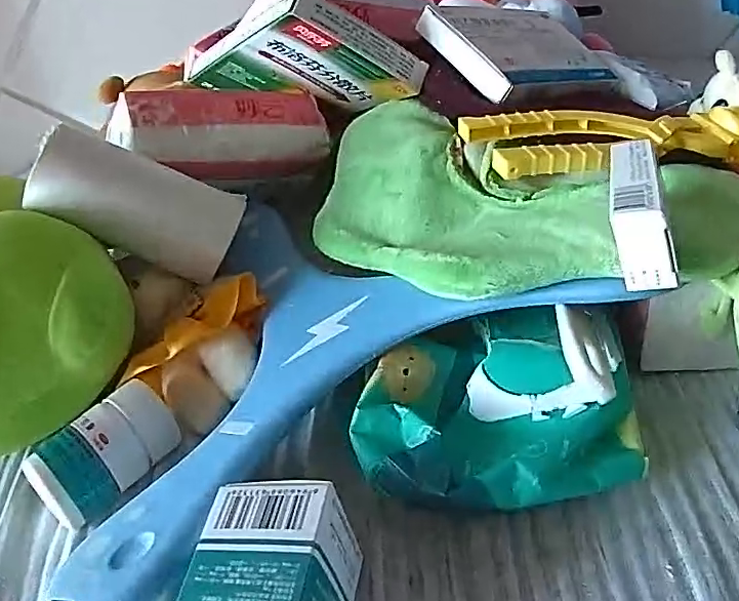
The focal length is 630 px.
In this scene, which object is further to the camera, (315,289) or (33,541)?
(315,289)

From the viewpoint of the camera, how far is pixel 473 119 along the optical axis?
0.928ft

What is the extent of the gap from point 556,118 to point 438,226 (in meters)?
0.084

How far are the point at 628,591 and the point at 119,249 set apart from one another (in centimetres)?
25.1

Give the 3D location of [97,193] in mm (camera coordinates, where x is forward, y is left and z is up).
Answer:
(262, 119, 52)

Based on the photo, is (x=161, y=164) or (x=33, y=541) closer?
(x=33, y=541)

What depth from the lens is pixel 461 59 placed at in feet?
1.044

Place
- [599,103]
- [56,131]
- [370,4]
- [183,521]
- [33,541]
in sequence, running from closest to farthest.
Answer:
[183,521] < [33,541] < [56,131] < [599,103] < [370,4]

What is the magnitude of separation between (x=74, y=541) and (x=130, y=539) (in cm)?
5.8

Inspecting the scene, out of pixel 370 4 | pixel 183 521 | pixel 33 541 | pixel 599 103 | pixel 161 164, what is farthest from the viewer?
pixel 370 4

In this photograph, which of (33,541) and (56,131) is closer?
(33,541)

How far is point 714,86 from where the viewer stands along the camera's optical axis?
326mm

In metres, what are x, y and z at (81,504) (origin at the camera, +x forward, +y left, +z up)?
(0.204, 0.106, -0.071)

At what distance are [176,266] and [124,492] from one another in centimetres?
10.9

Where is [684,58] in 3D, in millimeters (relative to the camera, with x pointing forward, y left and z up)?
(834, -476, 393)

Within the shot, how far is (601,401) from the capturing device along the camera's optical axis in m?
0.183

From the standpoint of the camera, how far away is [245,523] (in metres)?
0.161

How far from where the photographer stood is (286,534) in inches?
6.12

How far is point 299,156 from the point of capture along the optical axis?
35.0 cm

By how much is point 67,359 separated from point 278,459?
0.095 metres

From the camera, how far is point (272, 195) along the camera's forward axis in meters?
0.355

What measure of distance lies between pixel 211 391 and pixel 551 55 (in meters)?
0.270

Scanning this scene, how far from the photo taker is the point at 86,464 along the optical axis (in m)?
0.208
